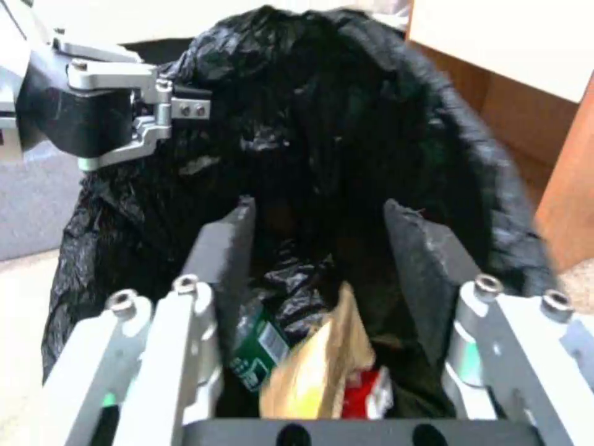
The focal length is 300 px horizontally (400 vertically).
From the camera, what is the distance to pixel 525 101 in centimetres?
76.7

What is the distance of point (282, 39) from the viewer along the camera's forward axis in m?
0.21

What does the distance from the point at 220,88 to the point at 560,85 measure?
1.556 feet

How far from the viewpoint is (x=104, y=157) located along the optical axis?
177 millimetres

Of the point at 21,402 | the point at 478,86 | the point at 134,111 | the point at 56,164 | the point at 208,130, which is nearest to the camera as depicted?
the point at 134,111

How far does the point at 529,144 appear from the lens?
2.541 ft

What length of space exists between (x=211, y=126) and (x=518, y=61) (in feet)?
1.60

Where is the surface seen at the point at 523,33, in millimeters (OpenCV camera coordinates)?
(339, -214, 448)

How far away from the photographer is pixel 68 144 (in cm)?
16.5

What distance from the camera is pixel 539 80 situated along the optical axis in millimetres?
441

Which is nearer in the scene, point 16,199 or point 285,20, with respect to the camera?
point 285,20

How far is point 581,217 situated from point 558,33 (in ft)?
0.93

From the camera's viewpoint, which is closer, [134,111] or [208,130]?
[134,111]

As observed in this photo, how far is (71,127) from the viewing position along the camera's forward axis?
0.528 ft

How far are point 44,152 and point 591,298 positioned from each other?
41.53 inches

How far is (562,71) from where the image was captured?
0.41 meters

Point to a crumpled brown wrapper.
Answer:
(322,365)

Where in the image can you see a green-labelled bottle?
[257, 347]

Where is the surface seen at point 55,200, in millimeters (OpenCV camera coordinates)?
(-495, -37, 616)

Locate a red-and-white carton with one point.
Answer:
[365,397]
